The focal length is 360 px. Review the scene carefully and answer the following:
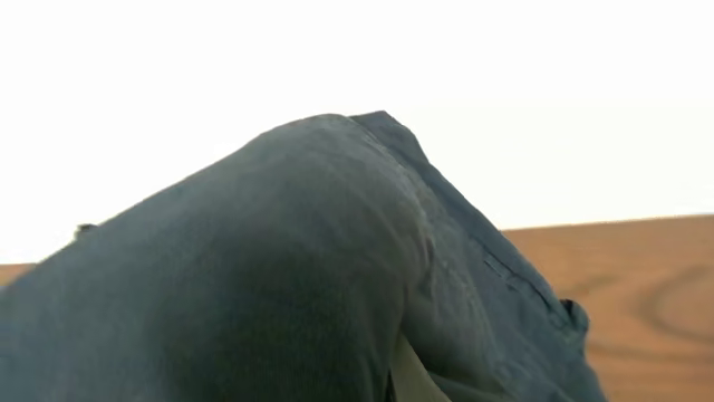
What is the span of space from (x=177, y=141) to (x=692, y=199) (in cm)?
44.9

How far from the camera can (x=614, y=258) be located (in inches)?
12.70

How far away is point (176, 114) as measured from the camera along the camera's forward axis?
0.261 meters

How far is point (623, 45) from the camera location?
24.2 cm

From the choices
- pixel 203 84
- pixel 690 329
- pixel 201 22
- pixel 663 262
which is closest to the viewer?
pixel 201 22

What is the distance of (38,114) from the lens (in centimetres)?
25.8

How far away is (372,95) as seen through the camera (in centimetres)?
25.8

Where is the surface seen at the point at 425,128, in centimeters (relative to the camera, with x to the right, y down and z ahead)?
(5.0, -5.5, 27.6)

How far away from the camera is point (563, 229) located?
1.142ft

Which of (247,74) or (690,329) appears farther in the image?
(690,329)

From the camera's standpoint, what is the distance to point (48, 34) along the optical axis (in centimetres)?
22.6

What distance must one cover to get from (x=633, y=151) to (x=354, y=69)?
0.238 meters

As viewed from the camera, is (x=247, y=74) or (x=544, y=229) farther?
(x=544, y=229)

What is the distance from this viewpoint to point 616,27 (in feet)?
0.771

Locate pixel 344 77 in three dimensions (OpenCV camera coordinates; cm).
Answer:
(-1.1, -8.6, 25.0)

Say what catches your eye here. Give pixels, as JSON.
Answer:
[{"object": "held navy cloth", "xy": [279, 257]}]

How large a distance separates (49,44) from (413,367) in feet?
0.972

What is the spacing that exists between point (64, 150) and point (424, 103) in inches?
10.89
